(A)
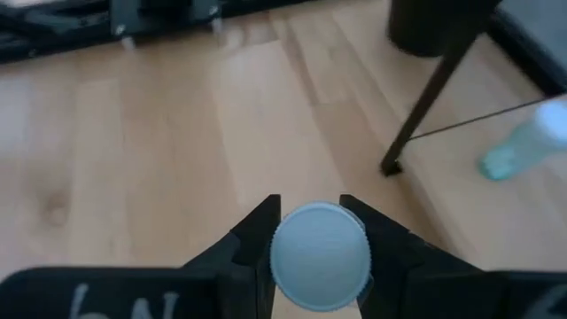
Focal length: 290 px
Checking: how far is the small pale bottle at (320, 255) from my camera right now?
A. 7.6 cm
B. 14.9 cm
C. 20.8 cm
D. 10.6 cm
A
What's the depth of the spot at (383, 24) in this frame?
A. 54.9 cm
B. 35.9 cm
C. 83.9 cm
B
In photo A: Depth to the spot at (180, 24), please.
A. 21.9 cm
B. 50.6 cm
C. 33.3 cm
C
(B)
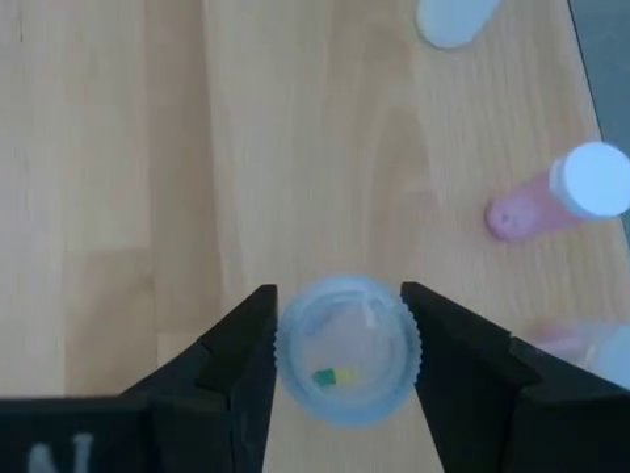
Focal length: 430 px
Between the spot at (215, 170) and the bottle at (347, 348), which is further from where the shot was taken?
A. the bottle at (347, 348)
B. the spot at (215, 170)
B
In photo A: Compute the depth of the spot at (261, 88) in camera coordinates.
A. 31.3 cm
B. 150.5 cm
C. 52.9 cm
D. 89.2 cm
A
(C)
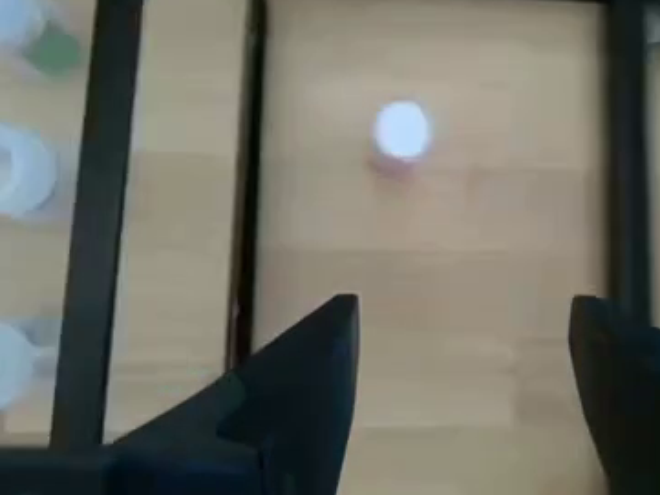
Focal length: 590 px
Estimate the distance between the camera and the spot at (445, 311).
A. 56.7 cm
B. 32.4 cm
B
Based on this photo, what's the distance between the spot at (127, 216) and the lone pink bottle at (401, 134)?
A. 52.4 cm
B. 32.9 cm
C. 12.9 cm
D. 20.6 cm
C
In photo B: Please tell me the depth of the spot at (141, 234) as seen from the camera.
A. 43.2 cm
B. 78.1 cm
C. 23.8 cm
C
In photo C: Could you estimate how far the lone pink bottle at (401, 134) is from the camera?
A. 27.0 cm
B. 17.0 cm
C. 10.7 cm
A
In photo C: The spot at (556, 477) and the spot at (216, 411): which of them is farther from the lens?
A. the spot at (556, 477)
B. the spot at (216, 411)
A
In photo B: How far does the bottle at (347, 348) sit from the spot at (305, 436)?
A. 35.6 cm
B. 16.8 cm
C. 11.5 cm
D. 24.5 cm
C
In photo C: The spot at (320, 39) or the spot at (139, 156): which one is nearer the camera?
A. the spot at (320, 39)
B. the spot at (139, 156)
B
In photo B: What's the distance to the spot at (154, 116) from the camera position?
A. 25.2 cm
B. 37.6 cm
A
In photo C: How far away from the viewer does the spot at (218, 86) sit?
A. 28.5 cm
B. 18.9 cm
A
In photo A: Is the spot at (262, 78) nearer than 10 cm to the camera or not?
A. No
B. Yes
A
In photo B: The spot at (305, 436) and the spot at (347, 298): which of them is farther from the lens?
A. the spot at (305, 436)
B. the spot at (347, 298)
A
